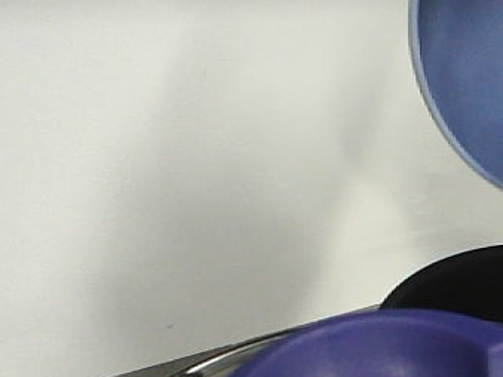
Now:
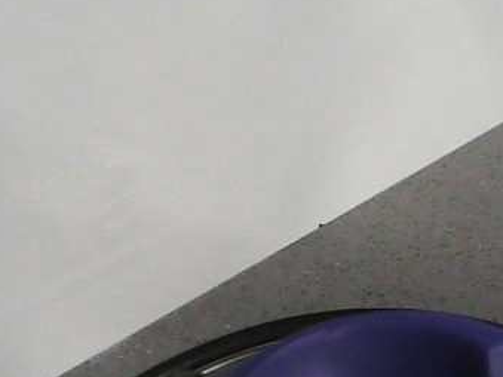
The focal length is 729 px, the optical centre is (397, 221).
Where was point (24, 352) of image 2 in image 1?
[350, 284]
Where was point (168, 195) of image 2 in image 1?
[459, 201]
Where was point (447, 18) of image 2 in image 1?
out of view
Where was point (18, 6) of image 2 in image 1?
[409, 61]
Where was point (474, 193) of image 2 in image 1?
out of view
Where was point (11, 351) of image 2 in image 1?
[344, 280]
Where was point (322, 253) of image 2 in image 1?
out of view
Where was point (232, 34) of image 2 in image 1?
out of view
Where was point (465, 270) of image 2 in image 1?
out of view
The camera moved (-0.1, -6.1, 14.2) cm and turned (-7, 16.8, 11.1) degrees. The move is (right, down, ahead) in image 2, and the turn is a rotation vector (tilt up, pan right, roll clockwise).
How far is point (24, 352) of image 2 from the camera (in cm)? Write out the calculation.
Same point in image 1: (350, 284)
Lens distortion: small
Corrected for the turn = (350, 284) rotated by (7, -16.8, -11.1) degrees = (132, 226)
Parallax in y = 226 − 352 = -126 px
Pixels from centre = 226 − 221 = 5 px
Depth = (focal length × move down − pixels from centre × move ahead) ÷ parallax = (729 × (-6.1) − 5 × 14.2) ÷ (-126) = (-4446.9 − 71) ÷ (-126) = -4517.9 ÷ (-126) = 35.9 cm
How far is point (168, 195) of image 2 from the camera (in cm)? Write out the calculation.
Same point in image 1: (459, 201)
Lens distortion: small
Corrected for the turn = (459, 201) rotated by (7, -16.8, -11.1) degrees = (229, 119)
Parallax in y = 119 − 195 = -76 px
Pixels from centre = 119 − 221 = -102 px
Depth = (focal length × move down − pixels from centre × move ahead) ÷ parallax = (729 × (-6.1) − (-102) × 14.2) ÷ (-76) = (-4446.9 − (-1448.4)) ÷ (-76) = -2998.5 ÷ (-76) = 39.5 cm
